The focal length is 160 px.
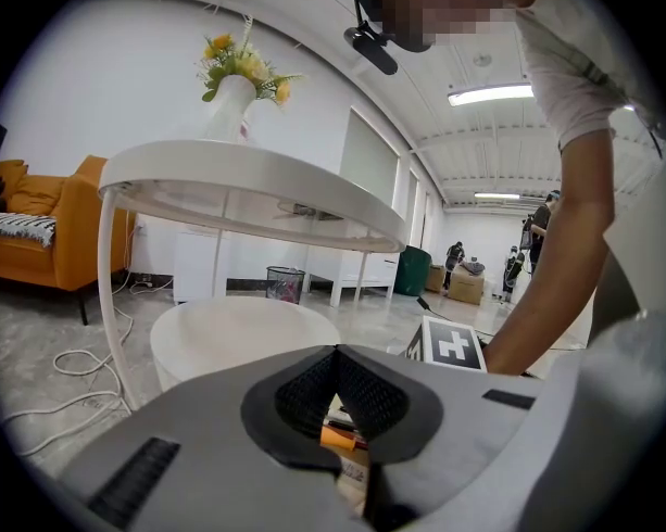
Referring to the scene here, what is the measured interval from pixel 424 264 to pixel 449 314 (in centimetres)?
85.4

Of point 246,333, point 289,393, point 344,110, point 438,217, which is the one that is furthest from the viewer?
point 438,217

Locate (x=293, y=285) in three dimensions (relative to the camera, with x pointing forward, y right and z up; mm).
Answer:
(915, -223, -109)

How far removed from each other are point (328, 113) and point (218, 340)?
2263 millimetres

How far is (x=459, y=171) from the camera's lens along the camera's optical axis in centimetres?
313.3

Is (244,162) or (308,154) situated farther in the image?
(308,154)

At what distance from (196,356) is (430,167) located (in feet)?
15.233

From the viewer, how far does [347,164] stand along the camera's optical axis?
1932 millimetres

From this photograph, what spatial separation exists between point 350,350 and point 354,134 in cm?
269.2

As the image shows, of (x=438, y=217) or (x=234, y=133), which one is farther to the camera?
(x=438, y=217)

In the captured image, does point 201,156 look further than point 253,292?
No

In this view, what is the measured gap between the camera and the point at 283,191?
0.302 ft

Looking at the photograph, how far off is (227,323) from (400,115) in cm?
358.6

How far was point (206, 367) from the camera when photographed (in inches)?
7.56

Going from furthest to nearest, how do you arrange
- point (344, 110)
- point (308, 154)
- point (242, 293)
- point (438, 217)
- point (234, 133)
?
1. point (438, 217)
2. point (344, 110)
3. point (308, 154)
4. point (242, 293)
5. point (234, 133)

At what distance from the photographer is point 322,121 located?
144.0cm

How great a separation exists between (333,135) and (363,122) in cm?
98.7

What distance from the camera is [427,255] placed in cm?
209.3

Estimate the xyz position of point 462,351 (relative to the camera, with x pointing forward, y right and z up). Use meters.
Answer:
(0.120, 0.121, -0.081)

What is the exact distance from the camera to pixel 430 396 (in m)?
0.046

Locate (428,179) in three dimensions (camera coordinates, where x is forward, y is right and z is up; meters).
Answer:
(3.658, 2.535, 2.284)

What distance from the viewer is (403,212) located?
9.598ft

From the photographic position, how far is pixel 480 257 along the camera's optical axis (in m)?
3.988
